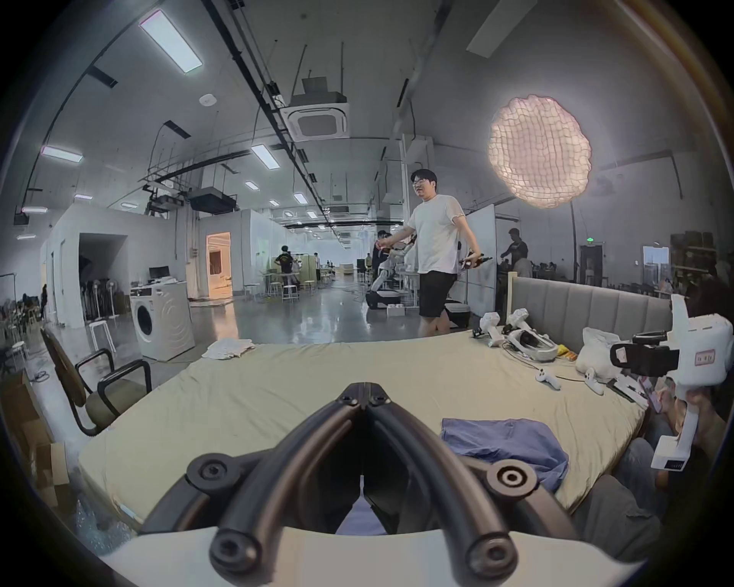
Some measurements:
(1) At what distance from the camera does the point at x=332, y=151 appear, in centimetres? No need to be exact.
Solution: 609 cm
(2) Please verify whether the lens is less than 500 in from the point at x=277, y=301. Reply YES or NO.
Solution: YES
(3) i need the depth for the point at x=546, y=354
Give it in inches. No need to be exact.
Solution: 29 in
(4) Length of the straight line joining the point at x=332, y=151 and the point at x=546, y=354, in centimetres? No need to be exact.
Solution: 758 cm
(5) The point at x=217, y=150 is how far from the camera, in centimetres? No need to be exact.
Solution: 456 cm
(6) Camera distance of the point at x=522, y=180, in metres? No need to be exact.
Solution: 1.19 m
